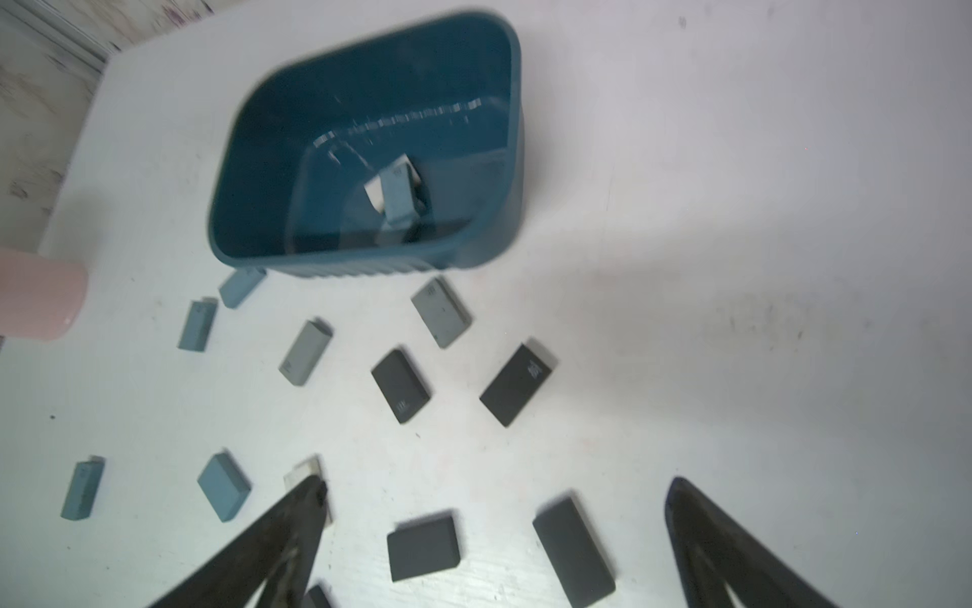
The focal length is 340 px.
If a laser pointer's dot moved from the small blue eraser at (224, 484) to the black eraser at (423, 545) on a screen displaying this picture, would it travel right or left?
Right.
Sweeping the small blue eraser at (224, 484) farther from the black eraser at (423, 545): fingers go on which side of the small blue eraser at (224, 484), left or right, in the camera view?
Right.
